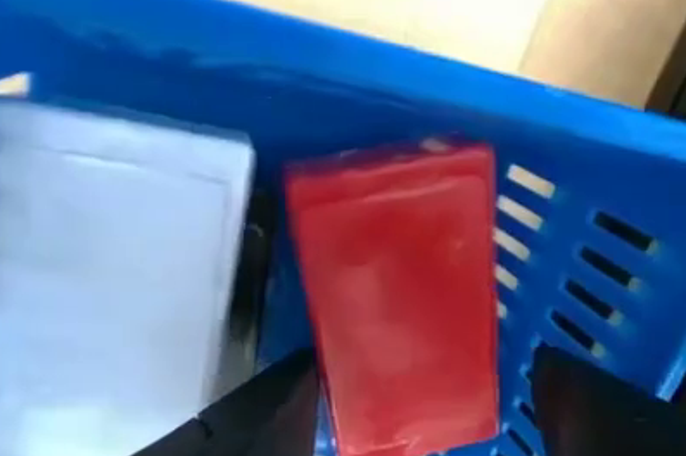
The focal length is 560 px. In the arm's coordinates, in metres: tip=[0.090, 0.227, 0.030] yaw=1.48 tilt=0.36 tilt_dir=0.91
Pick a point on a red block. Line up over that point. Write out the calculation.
Red block: at (394, 289)
Spot straight below the gripper: (423, 368)
Error right in the picture ≈ -0.006 m
Error up in the picture ≈ 0.019 m
Picture right, in the arm's axes = (cos(yaw), sin(yaw)) = (cos(1.48), sin(1.48)) = (0.091, 0.996)
Picture up, in the arm's axes = (-sin(yaw), cos(yaw)) = (-0.996, 0.091)
Move = error right × picture right + error up × picture up = -0.006 × (0.091, 0.996) + 0.019 × (-0.996, 0.091) = (-0.019, -0.004) m
Target = tip + move = (0.090, 0.227) + (-0.019, -0.004) = (0.071, 0.223) m
Length of the move = √((-0.019)² + (-0.004)²) = 0.019 m
Already lined up (within 0.02 m)? 0.019 < 0.02, so yes
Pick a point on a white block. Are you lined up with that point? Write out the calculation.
White block: at (111, 289)
Spot straight below the gripper: (423, 368)
Error right in the picture ≈ -0.054 m
Error up in the picture ≈ 0.021 m
Picture right, in the arm's axes = (cos(yaw), sin(yaw)) = (cos(1.48), sin(1.48)) = (0.091, 0.996)
Picture up, in the arm's axes = (-sin(yaw), cos(yaw)) = (-0.996, 0.091)
Move = error right × picture right + error up × picture up = -0.054 × (0.091, 0.996) + 0.021 × (-0.996, 0.091) = (-0.026, -0.052) m
Target = tip + move = (0.090, 0.227) + (-0.026, -0.052) = (0.064, 0.175) m
Length of the move = √((-0.026)² + (-0.052)²) = 0.058 m
Lined up (within 0.02 m)? 0.058 ≥ 0.02, so no
